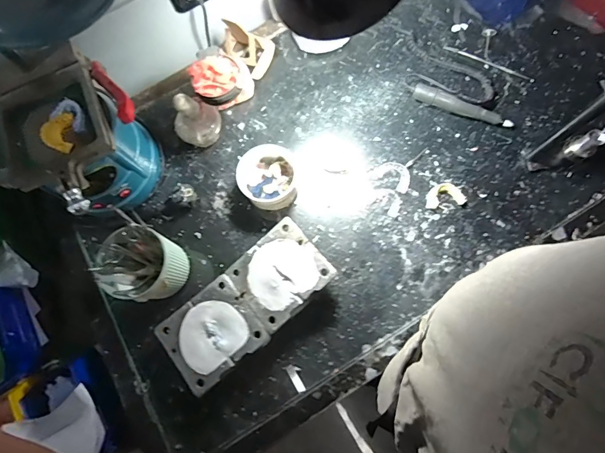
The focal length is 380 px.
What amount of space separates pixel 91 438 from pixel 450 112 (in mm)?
747

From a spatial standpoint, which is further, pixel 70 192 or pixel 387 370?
pixel 387 370

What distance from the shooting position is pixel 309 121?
2.170 feet

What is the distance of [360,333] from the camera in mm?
583

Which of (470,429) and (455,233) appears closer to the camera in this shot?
(470,429)

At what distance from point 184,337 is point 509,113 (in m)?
0.63

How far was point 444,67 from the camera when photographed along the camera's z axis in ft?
2.16

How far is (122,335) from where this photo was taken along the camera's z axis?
1.961 feet

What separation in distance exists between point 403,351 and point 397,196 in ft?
0.77

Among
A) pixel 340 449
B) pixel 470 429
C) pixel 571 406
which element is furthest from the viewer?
pixel 340 449

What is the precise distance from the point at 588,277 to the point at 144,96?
2.337 ft

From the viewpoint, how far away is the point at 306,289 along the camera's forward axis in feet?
1.80

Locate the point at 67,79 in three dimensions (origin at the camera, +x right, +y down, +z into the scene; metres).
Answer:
(-0.336, -0.211, 0.524)

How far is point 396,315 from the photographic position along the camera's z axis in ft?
1.92

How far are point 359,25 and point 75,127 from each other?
404mm

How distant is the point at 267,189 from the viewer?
626mm

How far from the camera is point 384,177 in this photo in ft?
2.06

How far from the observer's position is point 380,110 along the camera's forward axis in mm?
657

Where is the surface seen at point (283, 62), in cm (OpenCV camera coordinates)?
(-3.7, -30.6, 69.0)

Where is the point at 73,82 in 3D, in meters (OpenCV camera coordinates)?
(-0.326, -0.206, 0.524)

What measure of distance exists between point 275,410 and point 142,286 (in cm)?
25.9

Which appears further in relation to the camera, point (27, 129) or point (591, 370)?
point (27, 129)

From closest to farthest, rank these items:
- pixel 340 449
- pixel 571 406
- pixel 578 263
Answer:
1. pixel 571 406
2. pixel 578 263
3. pixel 340 449
